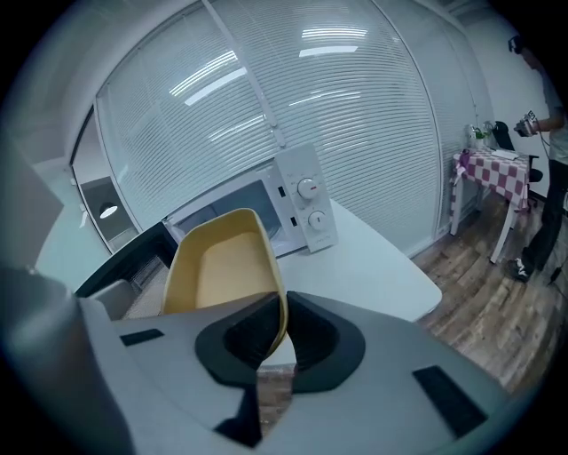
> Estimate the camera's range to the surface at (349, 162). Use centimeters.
It's 58.5 centimeters away.
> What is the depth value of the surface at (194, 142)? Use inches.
I'd say 21.0 inches.
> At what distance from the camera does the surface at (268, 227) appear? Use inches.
I'd estimate 20.0 inches.
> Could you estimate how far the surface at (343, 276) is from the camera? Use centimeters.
Looks like 25.2 centimeters.
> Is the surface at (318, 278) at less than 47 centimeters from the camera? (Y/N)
Y
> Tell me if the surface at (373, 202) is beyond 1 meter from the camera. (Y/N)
N
